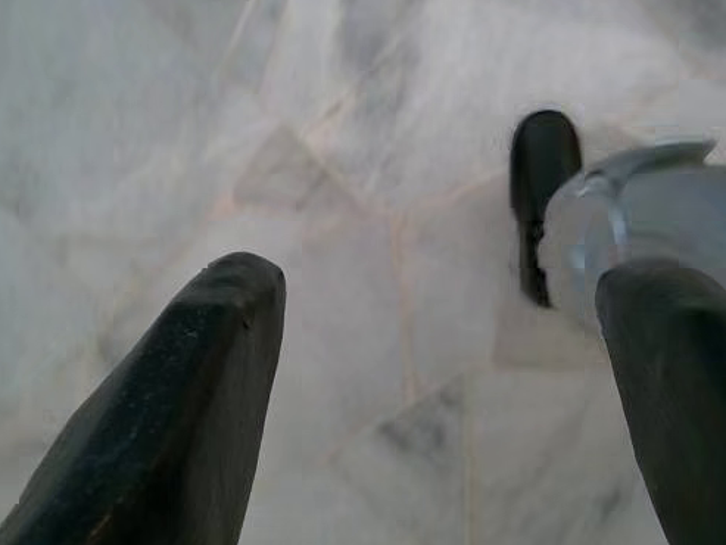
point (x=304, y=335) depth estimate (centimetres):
65.2
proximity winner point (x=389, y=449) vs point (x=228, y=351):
point (x=228, y=351)
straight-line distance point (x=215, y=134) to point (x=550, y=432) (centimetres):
47.4
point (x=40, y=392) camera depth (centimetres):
71.5
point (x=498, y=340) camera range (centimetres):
62.0
